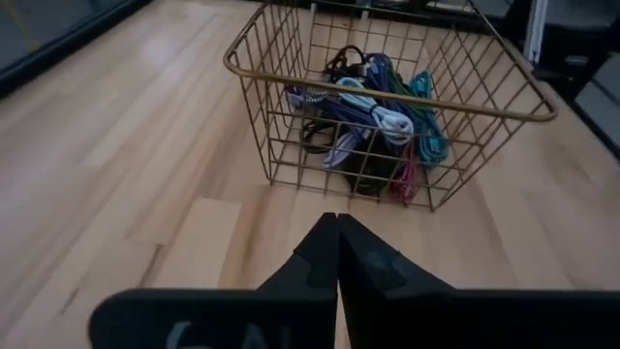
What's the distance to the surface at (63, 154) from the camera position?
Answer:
Roughly 29.8 centimetres
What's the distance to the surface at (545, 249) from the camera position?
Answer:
Roughly 27.8 centimetres
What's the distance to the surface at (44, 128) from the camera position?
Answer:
Roughly 32.1 centimetres
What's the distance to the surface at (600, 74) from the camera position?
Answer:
Roughly 67.8 centimetres
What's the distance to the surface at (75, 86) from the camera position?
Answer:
Roughly 37.7 centimetres
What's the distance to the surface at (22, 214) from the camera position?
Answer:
Roughly 24.9 centimetres
